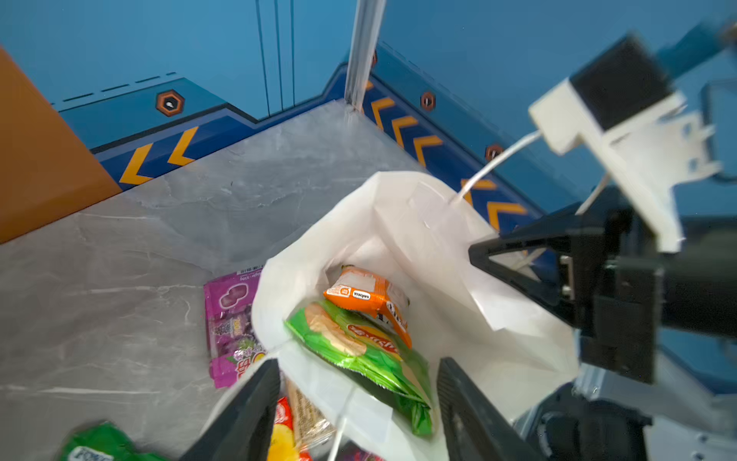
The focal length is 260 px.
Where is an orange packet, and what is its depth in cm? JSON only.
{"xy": [362, 292], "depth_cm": 24.9}
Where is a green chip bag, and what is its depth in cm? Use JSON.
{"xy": [339, 335], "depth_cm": 21.9}
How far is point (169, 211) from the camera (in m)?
0.47
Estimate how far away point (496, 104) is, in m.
0.52
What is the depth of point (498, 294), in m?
0.21
